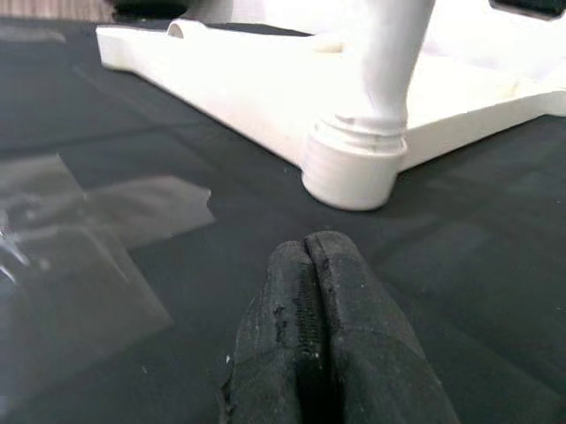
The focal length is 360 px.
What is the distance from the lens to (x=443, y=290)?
167mm

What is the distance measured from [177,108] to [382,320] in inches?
11.88

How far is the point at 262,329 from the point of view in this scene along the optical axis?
0.07 meters

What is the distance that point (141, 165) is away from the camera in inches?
8.65

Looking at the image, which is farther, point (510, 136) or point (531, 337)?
point (510, 136)

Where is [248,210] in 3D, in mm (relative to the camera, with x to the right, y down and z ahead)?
(-22, -2, 197)

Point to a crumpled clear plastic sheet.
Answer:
(80, 239)

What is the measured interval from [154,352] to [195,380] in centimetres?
1.7

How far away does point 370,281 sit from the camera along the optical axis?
0.238 feet

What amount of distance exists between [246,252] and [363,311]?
10.8cm

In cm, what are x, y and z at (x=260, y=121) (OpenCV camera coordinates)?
(-2.1, -6.8, 26.3)

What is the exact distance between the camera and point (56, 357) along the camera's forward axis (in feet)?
0.36

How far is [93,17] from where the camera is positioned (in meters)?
1.18

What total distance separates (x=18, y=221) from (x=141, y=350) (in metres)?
0.09

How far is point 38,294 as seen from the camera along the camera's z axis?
5.08 inches

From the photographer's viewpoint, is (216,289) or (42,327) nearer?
(42,327)

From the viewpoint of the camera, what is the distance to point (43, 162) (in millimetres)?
204
